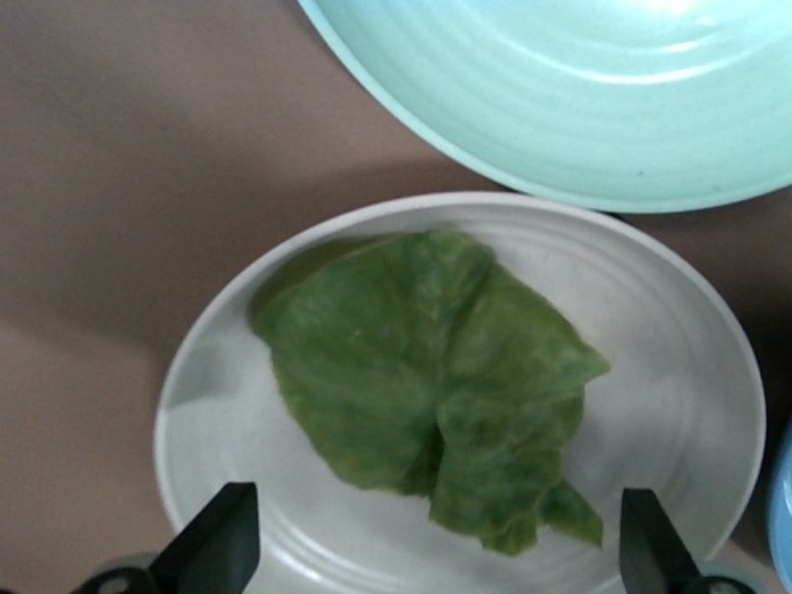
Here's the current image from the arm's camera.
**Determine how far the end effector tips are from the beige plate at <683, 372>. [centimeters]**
9.6 centimeters

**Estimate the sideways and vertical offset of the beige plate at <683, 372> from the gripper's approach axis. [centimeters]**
right: 7.9 centimeters, then up: 2.9 centimeters

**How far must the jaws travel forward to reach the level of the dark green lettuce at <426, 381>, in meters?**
0.025 meters

